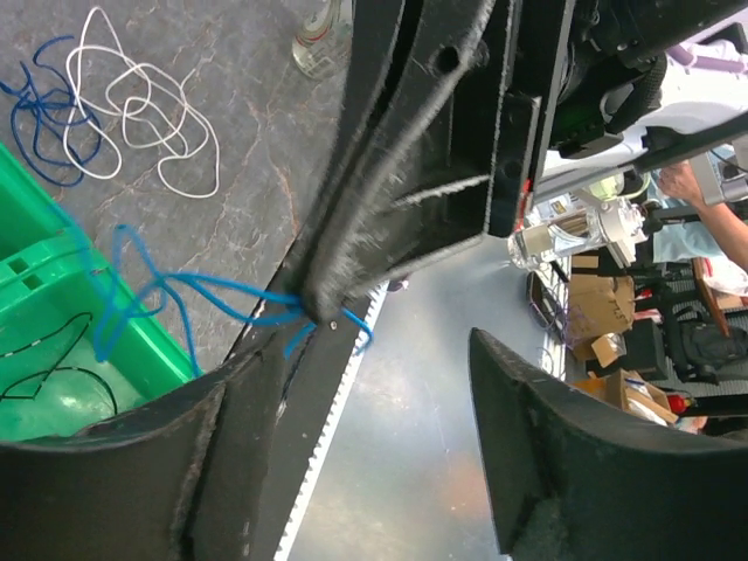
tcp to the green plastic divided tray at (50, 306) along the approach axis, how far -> About 4 inches.
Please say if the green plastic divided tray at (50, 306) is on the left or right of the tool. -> Left.
